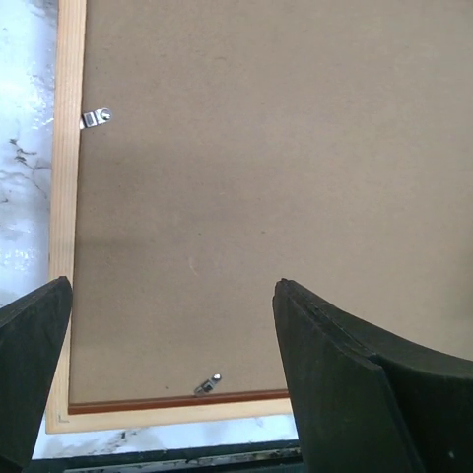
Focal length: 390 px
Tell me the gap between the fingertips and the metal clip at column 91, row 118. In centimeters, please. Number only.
13.4
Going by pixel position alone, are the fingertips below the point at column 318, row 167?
yes
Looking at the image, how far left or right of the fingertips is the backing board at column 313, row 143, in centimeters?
right by 9.3
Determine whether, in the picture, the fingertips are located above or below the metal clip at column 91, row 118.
below
